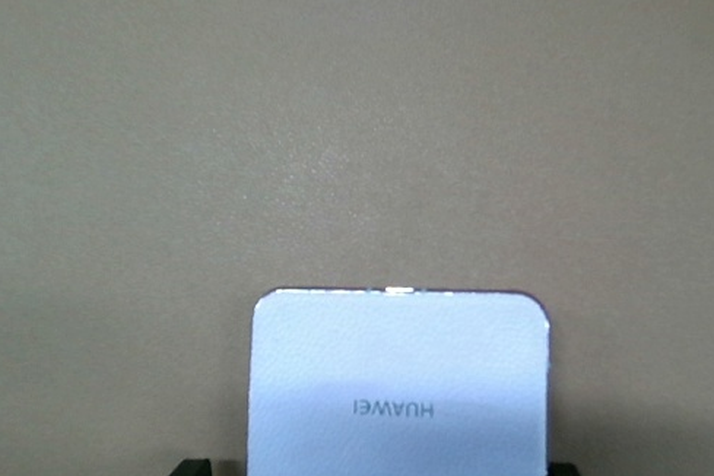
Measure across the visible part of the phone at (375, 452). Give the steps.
Real size ≈ 7.3 cm
Opposite edges: (248, 452), (546, 454)
Size in pixels = √((546 - 248)² + (454 - 452)²) = 298 px
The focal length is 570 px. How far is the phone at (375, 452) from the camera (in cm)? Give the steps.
Depth = focal length · real size / size in pixels = 570 · 7.3 / 298 = 14.0 cm
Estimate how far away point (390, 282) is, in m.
0.159
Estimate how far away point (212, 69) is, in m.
0.166
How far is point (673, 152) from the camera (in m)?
0.159
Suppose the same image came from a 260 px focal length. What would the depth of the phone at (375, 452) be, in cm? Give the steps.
Depth = focal length · real size / size in pixels = 260 · 7.3 / 298 = 6.4 cm
